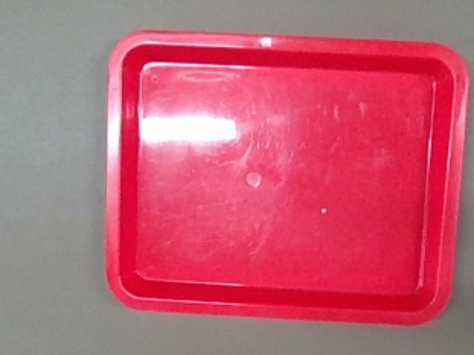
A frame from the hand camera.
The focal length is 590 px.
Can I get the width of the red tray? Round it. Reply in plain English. Looks like 33 centimeters.
